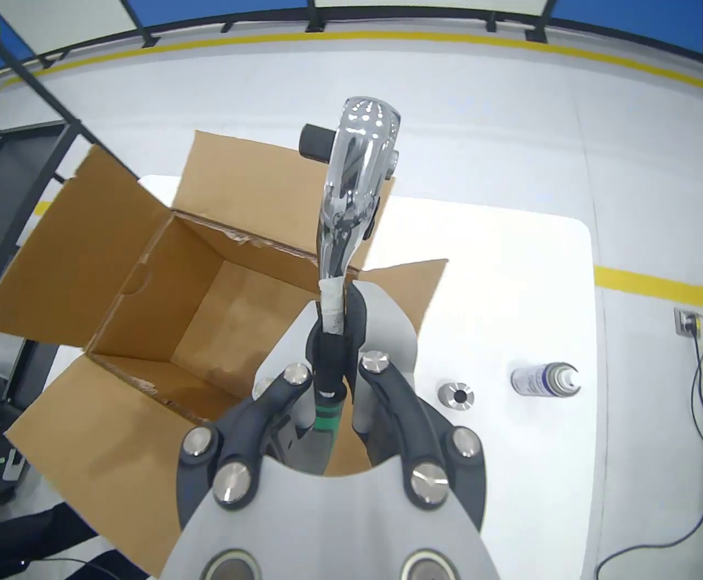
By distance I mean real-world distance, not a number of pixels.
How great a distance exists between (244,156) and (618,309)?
1.421 m

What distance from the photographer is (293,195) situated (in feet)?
1.117

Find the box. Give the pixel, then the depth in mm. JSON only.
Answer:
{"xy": [154, 307], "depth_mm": 409}

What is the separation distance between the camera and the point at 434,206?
20.13 inches

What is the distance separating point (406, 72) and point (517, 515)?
203.5cm

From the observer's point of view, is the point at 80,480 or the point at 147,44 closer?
the point at 80,480

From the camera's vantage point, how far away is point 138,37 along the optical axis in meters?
1.909

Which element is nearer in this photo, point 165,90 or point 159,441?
point 159,441

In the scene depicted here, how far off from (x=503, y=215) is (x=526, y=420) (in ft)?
1.172

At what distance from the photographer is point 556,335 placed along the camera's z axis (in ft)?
1.390

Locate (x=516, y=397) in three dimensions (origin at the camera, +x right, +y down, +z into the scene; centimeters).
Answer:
(26.6, 15.7, 40.4)

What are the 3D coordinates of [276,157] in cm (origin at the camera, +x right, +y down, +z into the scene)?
(-9.1, -18.4, 34.6)

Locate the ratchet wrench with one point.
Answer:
(356, 163)

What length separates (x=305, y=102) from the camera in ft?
4.957

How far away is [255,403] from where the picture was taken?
7.7 centimetres

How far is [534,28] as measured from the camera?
149.2cm

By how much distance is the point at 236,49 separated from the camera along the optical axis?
175.1 cm

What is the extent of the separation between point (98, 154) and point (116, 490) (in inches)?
14.15

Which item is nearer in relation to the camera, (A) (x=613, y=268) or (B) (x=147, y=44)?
(A) (x=613, y=268)
